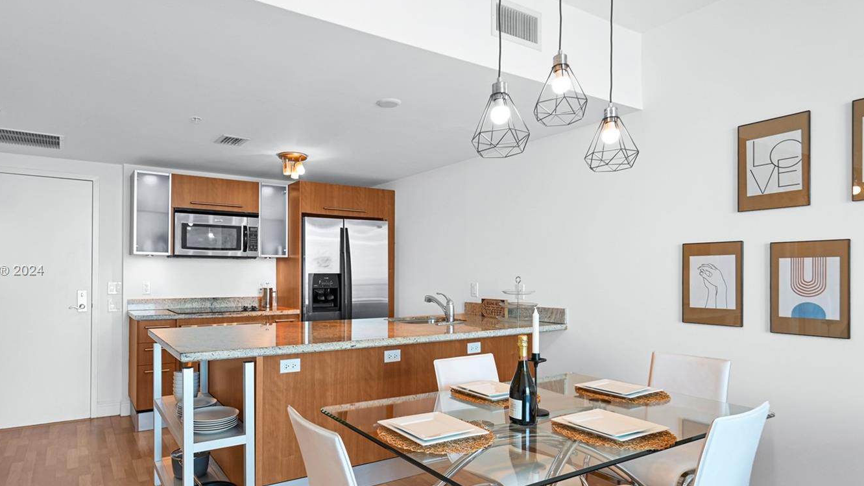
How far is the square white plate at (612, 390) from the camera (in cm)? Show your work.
Opposite edges: (577, 383), (648, 395)
True size: about 32.0 cm
Apparent size = sqrt((648 - 577)^2 + (395 - 383)^2) = 72 px
Focal length: about 520 px
Depth = focal length * true size / apparent size = 520 * 32.0 / 72 = 231.1 cm
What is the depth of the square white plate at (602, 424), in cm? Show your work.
Opposite edges: (552, 419), (666, 430)
True size: about 39.2 cm
Apparent size = sqrt((666 - 552)^2 + (430 - 419)^2) = 115 px
Depth = focal length * true size / apparent size = 520 * 39.2 / 115 = 177.3 cm
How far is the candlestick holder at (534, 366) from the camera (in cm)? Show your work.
Opposite edges: (536, 352), (545, 417)
True size: about 24.5 cm
Apparent size = sqrt((545 - 536)^2 + (417 - 352)^2) = 66 px
Depth = focal length * true size / apparent size = 520 * 24.5 / 66 = 193.0 cm
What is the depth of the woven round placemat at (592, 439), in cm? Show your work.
Opposite edges: (554, 432), (676, 440)
True size: about 39.3 cm
Apparent size = sqrt((676 - 554)^2 + (440 - 432)^2) = 122 px
Depth = focal length * true size / apparent size = 520 * 39.3 / 122 = 167.5 cm
